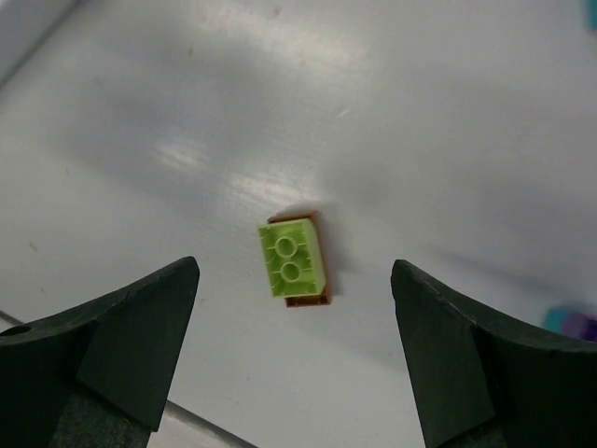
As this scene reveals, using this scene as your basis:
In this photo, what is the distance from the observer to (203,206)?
263 millimetres

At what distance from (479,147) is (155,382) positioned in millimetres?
199

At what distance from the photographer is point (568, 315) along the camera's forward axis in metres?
0.220

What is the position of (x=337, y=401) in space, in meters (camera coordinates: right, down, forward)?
(0.024, 0.136, 0.276)

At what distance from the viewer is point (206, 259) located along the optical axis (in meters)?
0.273

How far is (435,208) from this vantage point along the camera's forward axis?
22.4 cm

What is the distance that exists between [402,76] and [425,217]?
0.085 m

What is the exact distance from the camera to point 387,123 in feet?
0.716

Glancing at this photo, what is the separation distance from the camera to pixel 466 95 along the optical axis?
8.04 inches

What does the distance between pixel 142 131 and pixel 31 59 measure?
10.2cm

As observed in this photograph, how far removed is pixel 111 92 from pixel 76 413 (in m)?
0.243

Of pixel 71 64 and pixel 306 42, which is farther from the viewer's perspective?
pixel 71 64

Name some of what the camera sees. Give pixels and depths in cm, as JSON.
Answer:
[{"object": "orange-brown plate", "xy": [309, 301], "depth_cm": 25.3}, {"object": "lime green studded plastic brick", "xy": [292, 259], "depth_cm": 22.7}, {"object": "white counter", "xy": [448, 112], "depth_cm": 20.9}]

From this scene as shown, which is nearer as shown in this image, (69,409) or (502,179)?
(69,409)

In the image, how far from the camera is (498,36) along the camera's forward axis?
0.194 meters

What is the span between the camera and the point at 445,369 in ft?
0.297

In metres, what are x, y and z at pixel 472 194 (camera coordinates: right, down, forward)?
(0.099, -0.016, 0.217)

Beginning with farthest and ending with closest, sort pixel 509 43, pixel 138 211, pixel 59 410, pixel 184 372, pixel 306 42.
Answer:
pixel 184 372 > pixel 138 211 > pixel 306 42 > pixel 509 43 > pixel 59 410
